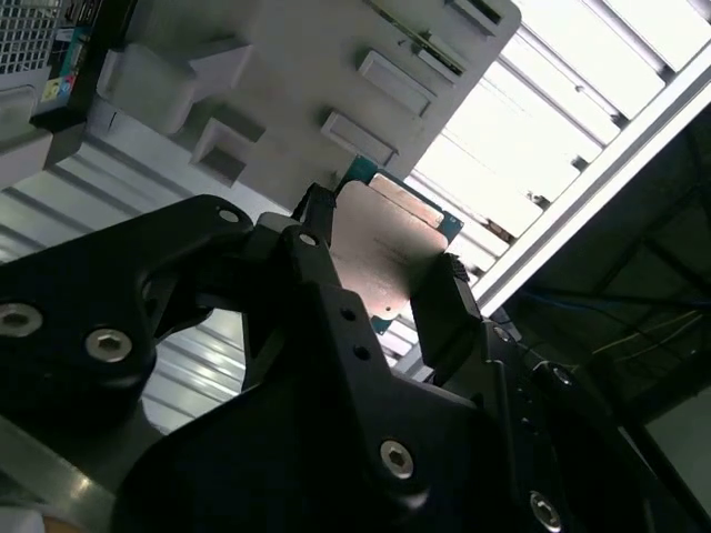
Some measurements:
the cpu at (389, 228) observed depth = 15.0 centimeters
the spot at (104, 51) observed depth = 29.0 centimeters
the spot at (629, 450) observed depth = 9.6 centimeters
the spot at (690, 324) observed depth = 138.4 centimeters
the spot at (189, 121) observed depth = 32.3 centimeters
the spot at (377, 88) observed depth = 30.6 centimeters
